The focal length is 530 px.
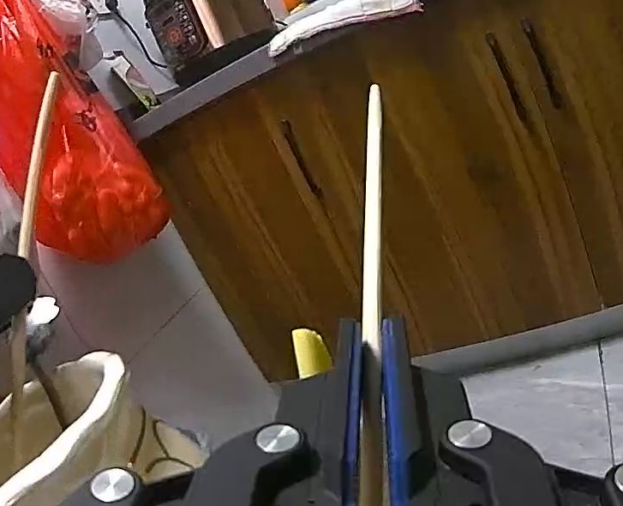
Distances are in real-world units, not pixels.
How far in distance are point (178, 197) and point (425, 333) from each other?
1.990ft

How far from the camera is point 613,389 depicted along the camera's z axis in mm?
843

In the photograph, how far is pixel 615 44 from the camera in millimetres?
690

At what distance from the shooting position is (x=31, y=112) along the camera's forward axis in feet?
2.426

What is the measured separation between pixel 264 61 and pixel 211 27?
238 mm

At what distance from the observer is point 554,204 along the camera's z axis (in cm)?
85.2

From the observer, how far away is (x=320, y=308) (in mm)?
1140

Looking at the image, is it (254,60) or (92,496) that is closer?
(92,496)

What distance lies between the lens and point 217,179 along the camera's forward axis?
1077 millimetres

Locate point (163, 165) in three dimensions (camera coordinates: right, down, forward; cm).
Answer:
(-32.7, -18.6, 111.2)

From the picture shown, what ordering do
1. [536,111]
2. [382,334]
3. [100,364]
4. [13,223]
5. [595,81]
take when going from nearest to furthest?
1. [382,334]
2. [100,364]
3. [13,223]
4. [595,81]
5. [536,111]

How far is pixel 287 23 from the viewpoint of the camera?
4.543 feet

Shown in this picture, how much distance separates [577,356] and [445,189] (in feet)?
1.494

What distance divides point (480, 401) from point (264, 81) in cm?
76.5

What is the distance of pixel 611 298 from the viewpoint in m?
0.896

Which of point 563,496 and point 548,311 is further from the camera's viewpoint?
point 548,311

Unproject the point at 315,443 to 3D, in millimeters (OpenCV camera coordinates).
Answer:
(0, 32, 83)

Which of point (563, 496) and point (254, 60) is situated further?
point (254, 60)

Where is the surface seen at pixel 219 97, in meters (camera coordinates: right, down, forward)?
(-0.179, -0.293, 0.966)

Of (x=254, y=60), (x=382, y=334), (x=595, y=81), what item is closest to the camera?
(x=382, y=334)

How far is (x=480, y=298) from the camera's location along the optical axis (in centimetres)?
99.5

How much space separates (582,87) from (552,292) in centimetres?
39.4

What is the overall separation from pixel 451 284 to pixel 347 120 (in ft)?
1.222
